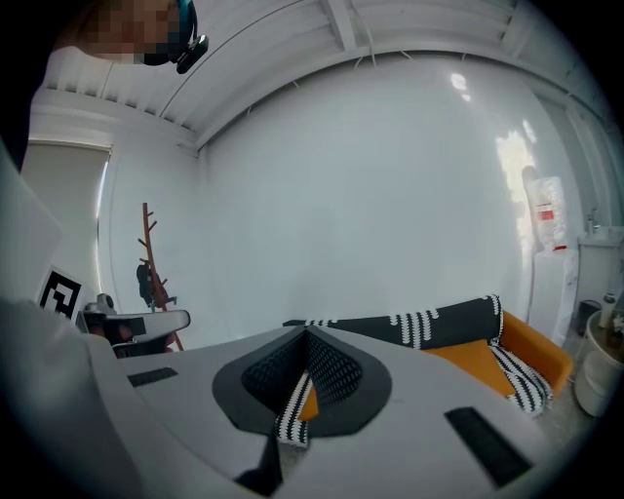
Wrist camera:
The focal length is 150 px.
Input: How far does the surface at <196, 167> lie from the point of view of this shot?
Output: approximately 126.6 cm
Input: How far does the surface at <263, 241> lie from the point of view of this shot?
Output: approximately 111.4 cm
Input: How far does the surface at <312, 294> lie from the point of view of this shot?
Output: approximately 100.1 cm
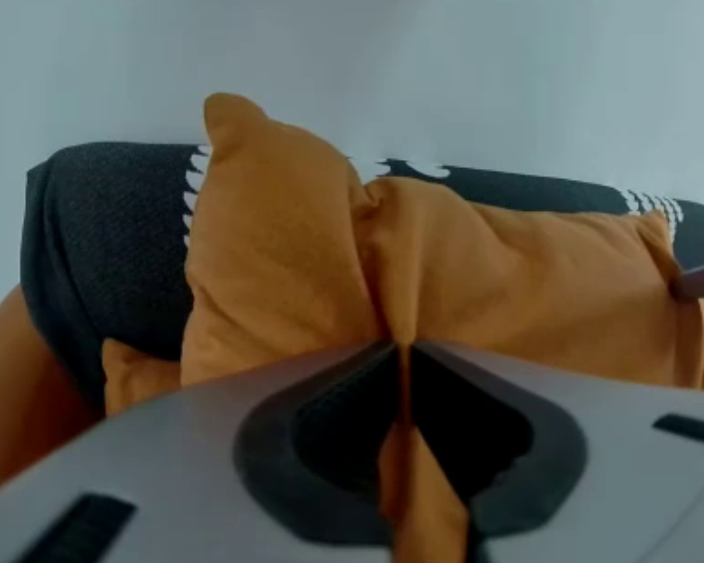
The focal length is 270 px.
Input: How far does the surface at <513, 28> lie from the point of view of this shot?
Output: approximately 16.6 cm
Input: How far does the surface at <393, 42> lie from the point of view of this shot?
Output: approximately 17.9 cm
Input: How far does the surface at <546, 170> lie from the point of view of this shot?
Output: approximately 28.1 cm
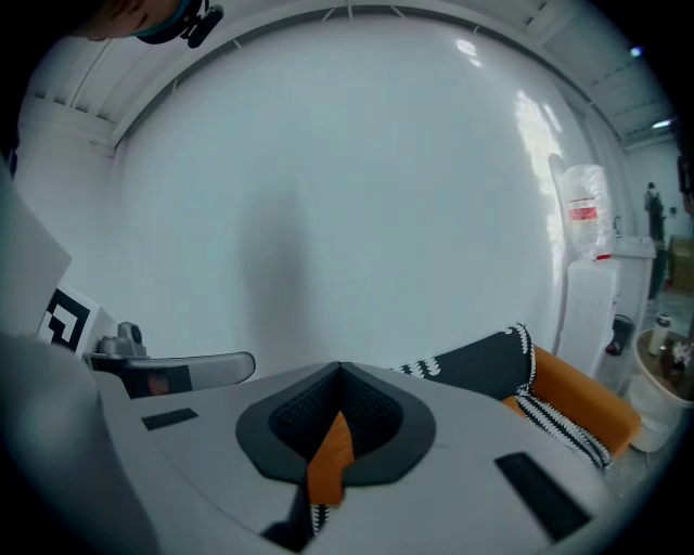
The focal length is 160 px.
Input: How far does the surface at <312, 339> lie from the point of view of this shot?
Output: approximately 56.5 cm
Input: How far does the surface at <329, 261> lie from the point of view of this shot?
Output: approximately 51.8 cm
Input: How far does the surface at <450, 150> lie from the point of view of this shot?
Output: approximately 42.9 cm
